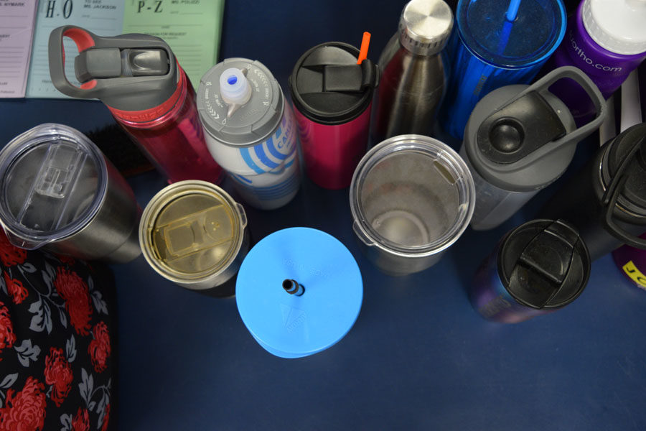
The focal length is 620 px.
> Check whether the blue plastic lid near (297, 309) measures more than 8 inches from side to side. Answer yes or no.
no
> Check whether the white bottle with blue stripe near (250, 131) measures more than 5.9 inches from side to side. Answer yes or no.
no
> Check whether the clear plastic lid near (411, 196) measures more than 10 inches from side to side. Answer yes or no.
no
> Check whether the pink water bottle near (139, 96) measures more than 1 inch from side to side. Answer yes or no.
yes
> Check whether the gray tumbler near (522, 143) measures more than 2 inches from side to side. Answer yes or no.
yes
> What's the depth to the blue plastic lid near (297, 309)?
20.8 inches
